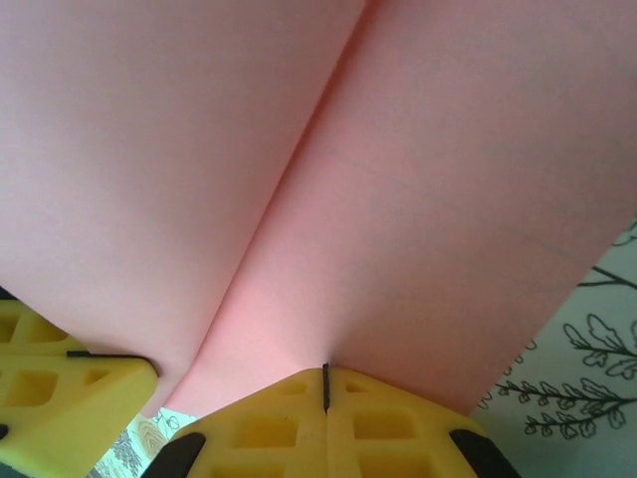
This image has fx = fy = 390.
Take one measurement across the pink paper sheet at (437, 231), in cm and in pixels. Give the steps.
True size ~ 5.2 cm
Endpoints: (296, 158), (563, 297)
Size in the image = sqrt((563 - 296)**2 + (297 - 158)**2) = 301 px
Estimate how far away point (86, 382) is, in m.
0.11
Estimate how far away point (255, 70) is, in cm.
6.9
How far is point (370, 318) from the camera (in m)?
0.08
